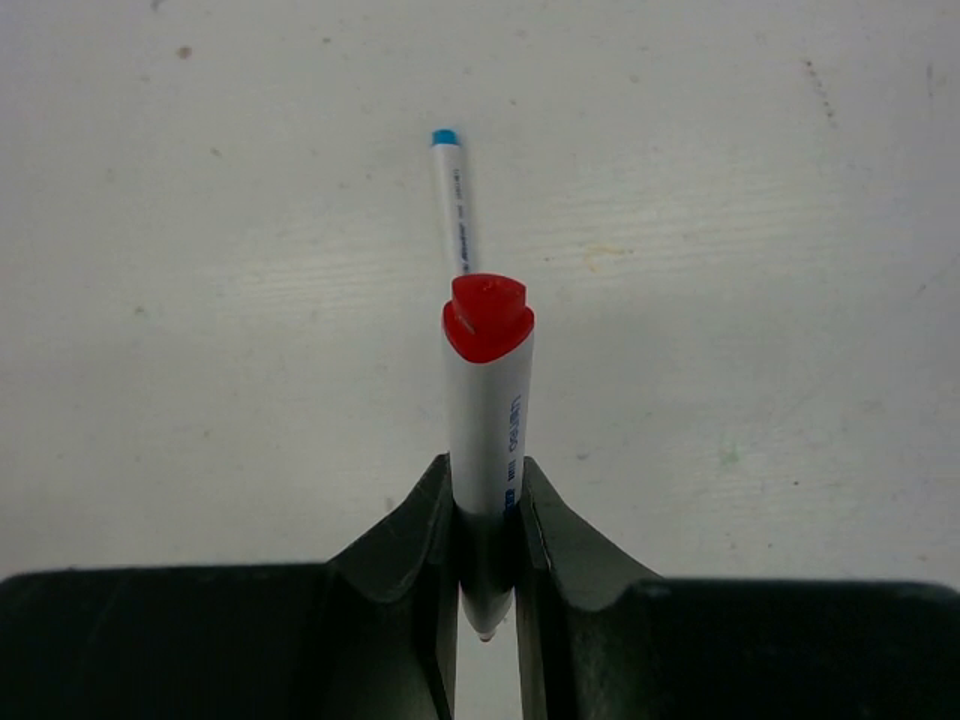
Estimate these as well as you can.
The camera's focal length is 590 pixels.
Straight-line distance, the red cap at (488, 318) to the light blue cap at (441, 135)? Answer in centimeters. 18.2
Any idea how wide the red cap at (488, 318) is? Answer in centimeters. 1.4
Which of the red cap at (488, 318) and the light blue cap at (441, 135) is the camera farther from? light blue cap
